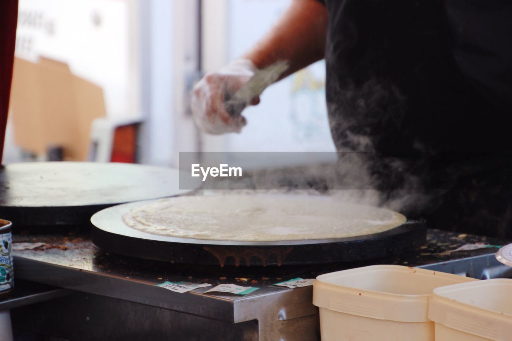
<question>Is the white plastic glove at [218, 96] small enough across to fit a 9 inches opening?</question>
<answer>yes</answer>
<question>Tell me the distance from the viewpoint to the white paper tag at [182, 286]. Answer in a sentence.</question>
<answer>The distance from the camera to the white paper tag at [182, 286] is 35.7 inches.</answer>
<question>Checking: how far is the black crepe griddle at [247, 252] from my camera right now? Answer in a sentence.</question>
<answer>The camera is separated from the black crepe griddle at [247, 252] by 36.4 inches.</answer>
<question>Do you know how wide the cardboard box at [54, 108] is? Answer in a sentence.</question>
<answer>The width across the cardboard box at [54, 108] works out to 15.4 inches.</answer>
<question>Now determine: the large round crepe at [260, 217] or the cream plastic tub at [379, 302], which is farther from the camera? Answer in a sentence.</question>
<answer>Between the large round crepe at [260, 217] and the cream plastic tub at [379, 302], the one lying at greater depth is the large round crepe.</answer>
